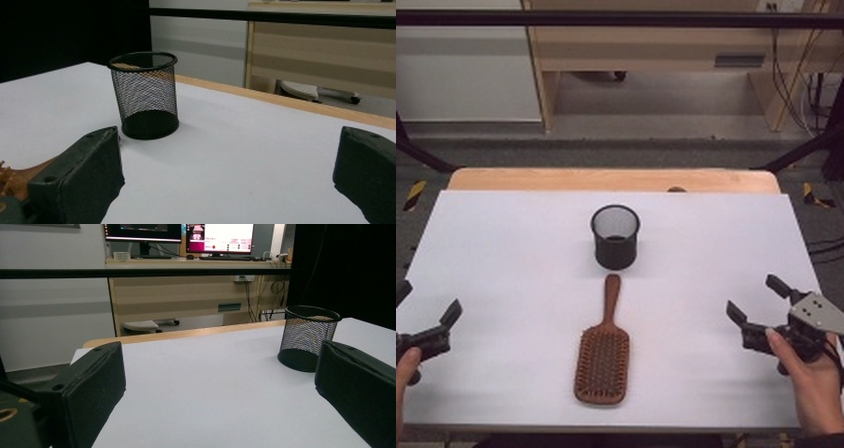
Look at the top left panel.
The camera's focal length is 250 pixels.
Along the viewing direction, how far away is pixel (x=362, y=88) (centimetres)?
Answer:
127.2 cm
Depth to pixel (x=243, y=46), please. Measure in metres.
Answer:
1.521 m
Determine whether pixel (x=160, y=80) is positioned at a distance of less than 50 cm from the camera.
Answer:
yes
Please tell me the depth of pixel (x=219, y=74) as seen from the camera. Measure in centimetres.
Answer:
168.5 cm
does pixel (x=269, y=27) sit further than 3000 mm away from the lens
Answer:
no
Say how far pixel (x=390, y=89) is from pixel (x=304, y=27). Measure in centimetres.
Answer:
52.3 cm
